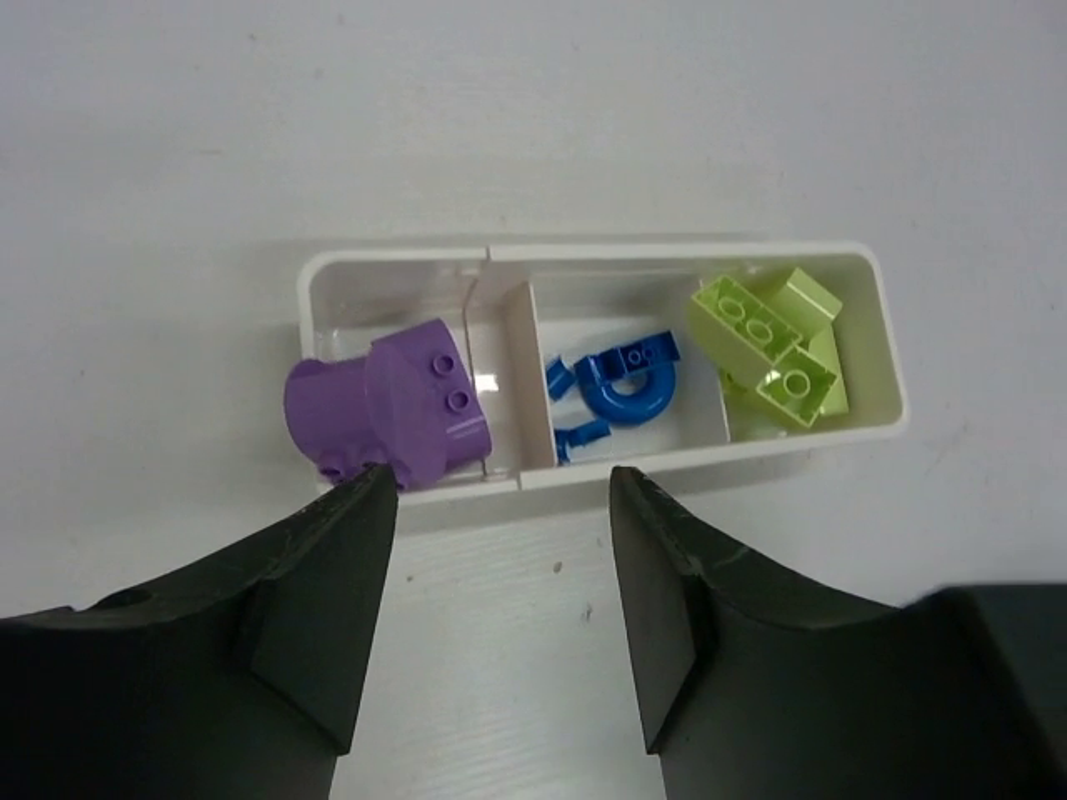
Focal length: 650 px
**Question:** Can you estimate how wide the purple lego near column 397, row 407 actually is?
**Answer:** Approximately 48 mm.

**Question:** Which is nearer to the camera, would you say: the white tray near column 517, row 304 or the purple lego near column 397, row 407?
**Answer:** The purple lego is in front.

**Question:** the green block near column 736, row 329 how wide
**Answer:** Around 47 mm across.

